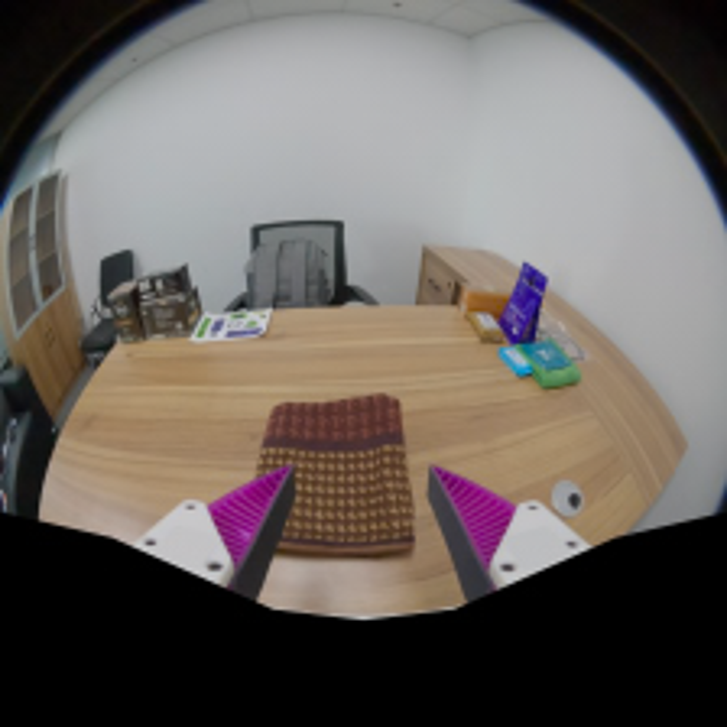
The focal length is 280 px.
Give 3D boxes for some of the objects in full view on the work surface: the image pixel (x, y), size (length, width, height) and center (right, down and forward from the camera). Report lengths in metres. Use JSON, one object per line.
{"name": "brown patterned towel", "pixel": [348, 459], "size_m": [0.187, 0.174, 0.070], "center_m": [-0.038, 0.129, 0.311]}

